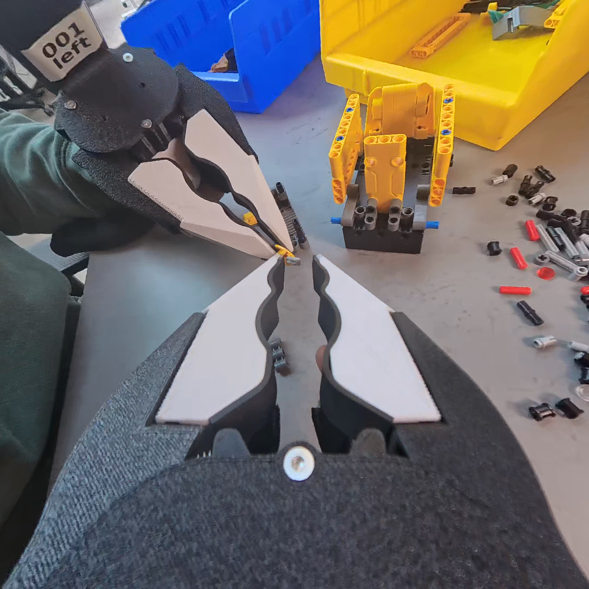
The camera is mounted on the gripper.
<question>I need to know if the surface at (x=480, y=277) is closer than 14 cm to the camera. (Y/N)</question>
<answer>N</answer>
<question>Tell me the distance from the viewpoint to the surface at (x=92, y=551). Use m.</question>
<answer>0.044 m</answer>
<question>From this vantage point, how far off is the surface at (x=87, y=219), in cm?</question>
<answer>31.6 cm</answer>
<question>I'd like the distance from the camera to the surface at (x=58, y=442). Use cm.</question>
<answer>21.2 cm</answer>
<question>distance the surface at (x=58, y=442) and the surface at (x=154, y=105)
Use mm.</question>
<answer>243 mm</answer>
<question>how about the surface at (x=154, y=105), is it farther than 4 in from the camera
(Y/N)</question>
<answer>Y</answer>
